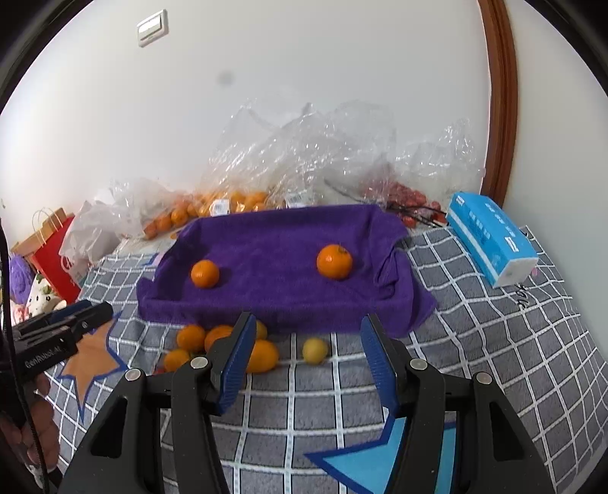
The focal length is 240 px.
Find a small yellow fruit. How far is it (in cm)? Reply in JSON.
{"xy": [315, 351], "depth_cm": 21.2}
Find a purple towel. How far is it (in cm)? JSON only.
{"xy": [273, 243], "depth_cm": 37.2}
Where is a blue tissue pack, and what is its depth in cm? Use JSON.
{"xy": [489, 237], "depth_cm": 24.3}
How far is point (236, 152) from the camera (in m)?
0.414
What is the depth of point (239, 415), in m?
0.177
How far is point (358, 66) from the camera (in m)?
0.347
